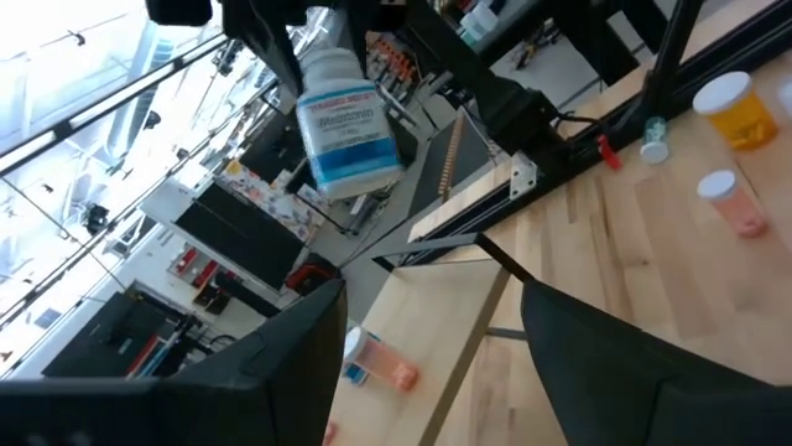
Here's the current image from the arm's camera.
Prompt: The bottle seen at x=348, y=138 and the pink vial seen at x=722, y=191: which one is farther from the gripper's fingertips?
(A) the bottle
(B) the pink vial
Response: (B) the pink vial

Prompt: in the image, relative to the bottle, is the white cap seen at x=727, y=88 left or right?
(A) right
(B) left
Response: (A) right

Prompt: To head to the white cap seen at x=727, y=88, should the pink vial move down or up in the image?
(A) down
(B) up
Response: (B) up

